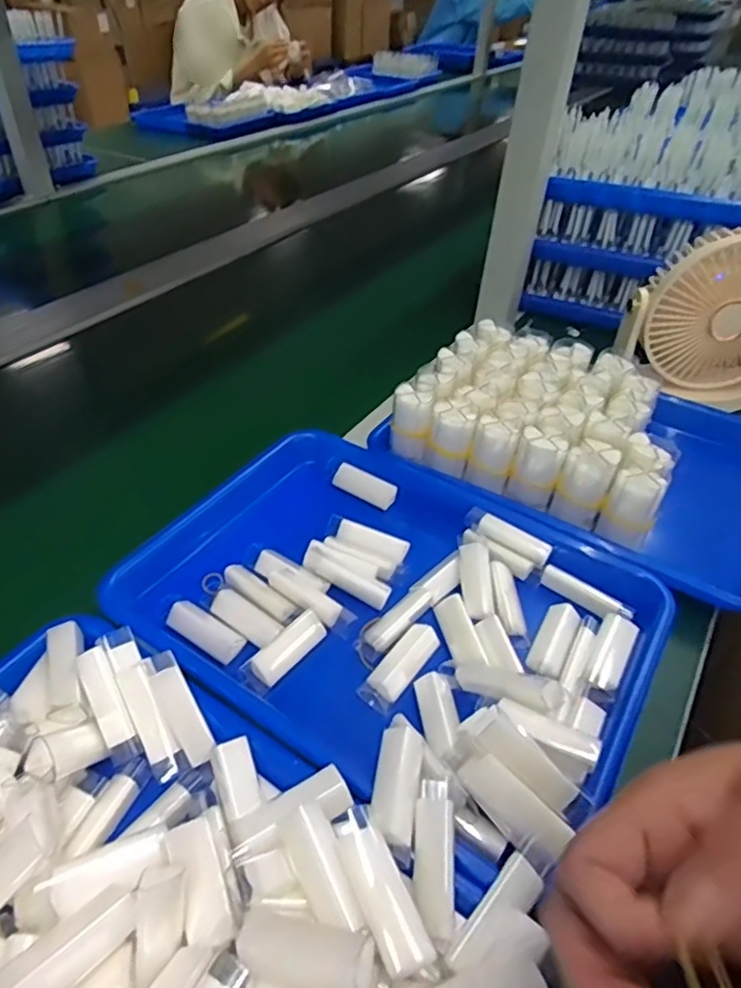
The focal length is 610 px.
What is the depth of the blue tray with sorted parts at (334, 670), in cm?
42.5
